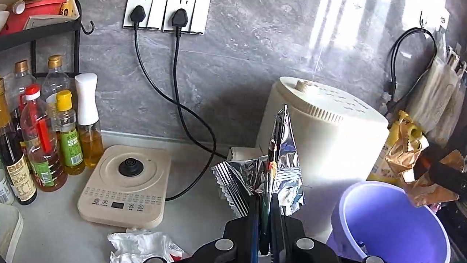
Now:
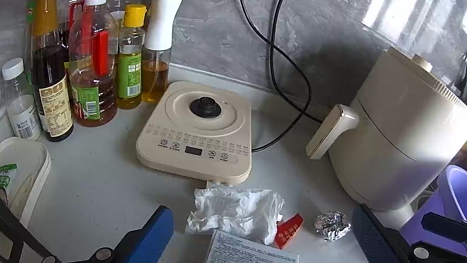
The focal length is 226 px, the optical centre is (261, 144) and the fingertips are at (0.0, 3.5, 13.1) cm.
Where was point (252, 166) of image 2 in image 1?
[166, 212]
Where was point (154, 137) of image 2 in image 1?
[90, 197]
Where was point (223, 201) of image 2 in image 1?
[129, 243]
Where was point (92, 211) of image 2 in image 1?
[53, 255]
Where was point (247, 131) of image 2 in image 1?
[163, 183]
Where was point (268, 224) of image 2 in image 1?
[164, 259]
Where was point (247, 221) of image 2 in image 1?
[149, 257]
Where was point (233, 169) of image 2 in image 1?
[147, 217]
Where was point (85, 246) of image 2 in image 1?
out of view
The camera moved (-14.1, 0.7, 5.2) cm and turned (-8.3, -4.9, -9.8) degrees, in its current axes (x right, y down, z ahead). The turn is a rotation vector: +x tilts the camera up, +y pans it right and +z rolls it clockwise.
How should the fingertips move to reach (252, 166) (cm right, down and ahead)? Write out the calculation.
Match in image 1: (166, 212)
Lens distortion: too large to triangulate
Estimated depth ≈ 36.9 cm
Right of the camera = (x - centre x) · depth / focal length = (252 - 261) · 36.9 / 226 = -1.5 cm
Down from the camera = (y - centre y) · depth / focal length = (166 - 144) · 36.9 / 226 = 3.6 cm
From the fingertips = (right, down, depth) - fingertips = (-1.5, 3.6, 36.9) - (0.0, 3.5, 13.1) = (-1.5, 0.1, 23.8) cm
Is that point where the fingertips would close? no
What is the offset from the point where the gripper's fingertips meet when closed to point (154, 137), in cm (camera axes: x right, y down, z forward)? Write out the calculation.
Match in image 1: (90, 197)
Lens distortion: too large to triangulate
Estimated depth ≈ 30.1 cm
Right of the camera ≈ -15.6 cm
Down from the camera ≈ -0.9 cm
From the fingertips = (right, down, depth) - fingertips = (-15.6, -0.9, 30.1) - (0.0, 3.5, 13.1) = (-15.6, -4.4, 17.0) cm
Is that point where the fingertips would close? no
